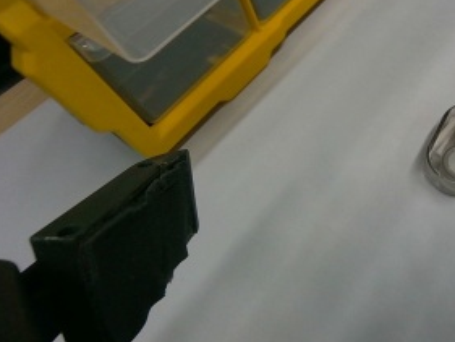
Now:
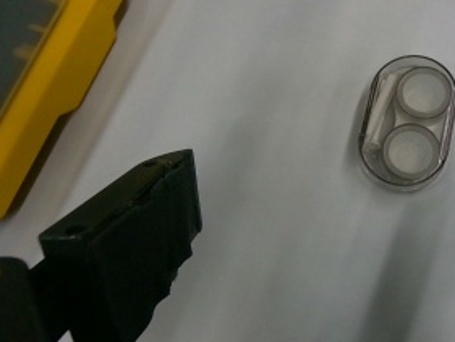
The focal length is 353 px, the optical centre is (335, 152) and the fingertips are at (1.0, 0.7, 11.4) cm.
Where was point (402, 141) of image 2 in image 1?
out of view
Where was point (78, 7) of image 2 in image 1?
[255, 39]
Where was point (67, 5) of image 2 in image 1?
[249, 37]
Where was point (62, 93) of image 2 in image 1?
[226, 88]
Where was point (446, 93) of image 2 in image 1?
out of view
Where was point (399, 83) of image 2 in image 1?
out of view
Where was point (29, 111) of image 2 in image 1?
[205, 92]
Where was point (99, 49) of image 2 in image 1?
[256, 68]
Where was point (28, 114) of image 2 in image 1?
[204, 94]
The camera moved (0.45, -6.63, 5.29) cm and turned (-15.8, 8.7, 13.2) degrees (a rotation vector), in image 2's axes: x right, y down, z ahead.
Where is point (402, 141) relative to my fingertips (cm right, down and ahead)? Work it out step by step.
Same point in image 1: out of view, so can't triangulate
Estimated depth: about 16.1 cm
Right of the camera = (x - centre x) * depth / focal length = (402 - 335) * 16.1 / 353 = 3.1 cm
Down from the camera = (y - centre y) * depth / focal length = (141 - 152) * 16.1 / 353 = -0.5 cm
Offset = (right, down, depth) - fingertips = (3.1, -0.5, 16.1) - (1.0, 0.7, 11.4) = (2.1, -1.2, 4.7) cm
Would the fingertips close on that exact spot? no
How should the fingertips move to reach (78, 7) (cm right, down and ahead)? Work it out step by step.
Same point in image 1: (255, 39)
Lens distortion: small
Corrected for the turn = (255, 39) rotated by (15.8, -8.7, -13.2) degrees = (139, -58)
Disparity in y = -58 - 7 = -65 px
Pixels from centre = -58 - 152 = -210 px
Depth = (focal length * move down - pixels from centre * move ahead) / disparity = (353 * (-6.63) - (-210) * 5.29) / (-65) = (-2340.39 - (-1110.9)) / (-65) = -1229.49 / (-65) = 18.9 cm
Right of the camera: about -13.9 cm
Down from the camera: about -7.9 cm
Offset = (right, down, depth) - fingertips = (-13.9, -7.9, 18.9) - (1.0, 0.7, 11.4) = (-14.9, -8.6, 7.5) cm
Would the fingertips close on that exact spot? no
